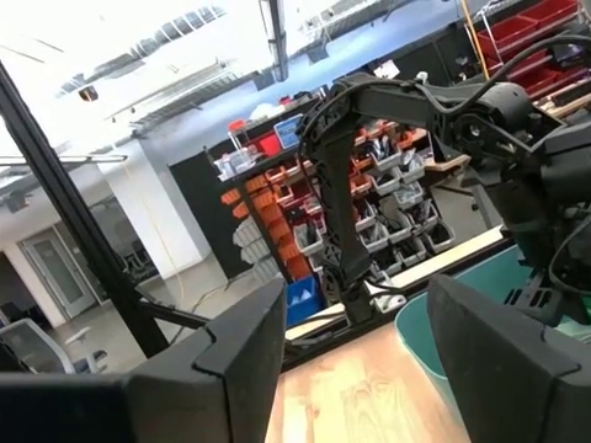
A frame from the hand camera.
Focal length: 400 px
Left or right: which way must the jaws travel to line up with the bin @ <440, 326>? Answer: Right
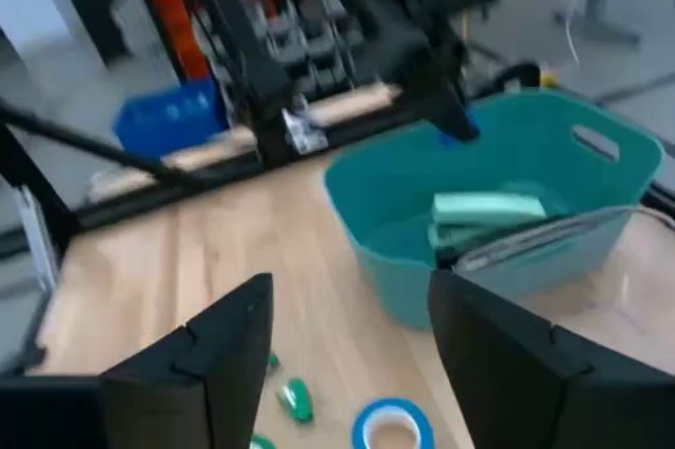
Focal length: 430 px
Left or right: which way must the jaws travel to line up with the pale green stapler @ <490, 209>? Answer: Right
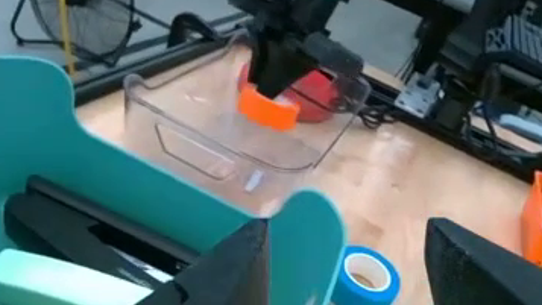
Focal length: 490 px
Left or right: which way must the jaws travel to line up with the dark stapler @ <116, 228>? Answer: Left
